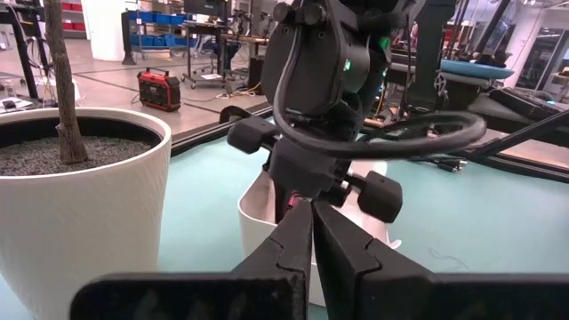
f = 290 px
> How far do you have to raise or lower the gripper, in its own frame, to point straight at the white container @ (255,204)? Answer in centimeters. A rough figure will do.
down by 9 cm
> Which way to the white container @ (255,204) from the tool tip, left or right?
left
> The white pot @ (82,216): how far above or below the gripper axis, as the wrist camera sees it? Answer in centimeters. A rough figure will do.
down by 3 cm
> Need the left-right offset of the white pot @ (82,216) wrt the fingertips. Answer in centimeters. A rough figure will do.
left by 13 cm
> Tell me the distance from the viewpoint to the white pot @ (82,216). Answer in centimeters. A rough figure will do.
16 cm
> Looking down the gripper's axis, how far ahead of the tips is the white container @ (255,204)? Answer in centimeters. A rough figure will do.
18 cm
